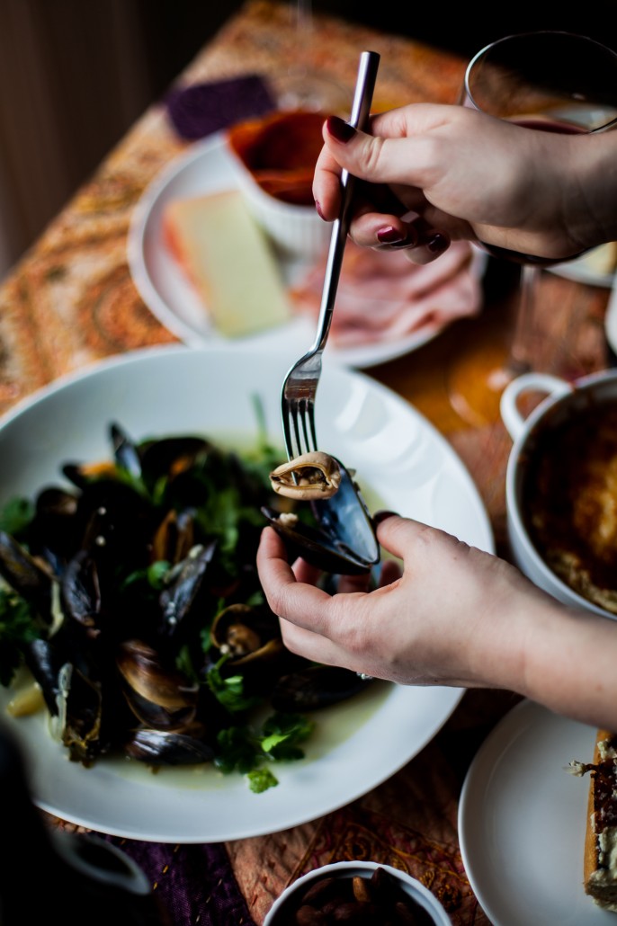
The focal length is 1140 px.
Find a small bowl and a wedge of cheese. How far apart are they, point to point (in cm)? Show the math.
Small bowl: pixel (281, 179), depth ≈ 81.2 cm
Wedge of cheese: pixel (228, 262), depth ≈ 81.2 cm
Gap in the image plane ≈ 7.1 cm
Depth gap = 81.2 - 81.2 = 0.0 cm
Distance = √(gap in the image plane² + depth gap²) = √(7.1² + 0.0²) = 7.1 cm
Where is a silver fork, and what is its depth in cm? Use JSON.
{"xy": [311, 360], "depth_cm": 57.1}
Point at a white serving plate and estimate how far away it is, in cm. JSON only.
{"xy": [183, 297], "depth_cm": 80.8}
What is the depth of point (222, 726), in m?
0.609
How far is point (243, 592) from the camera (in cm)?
63.9
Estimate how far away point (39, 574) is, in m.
0.638
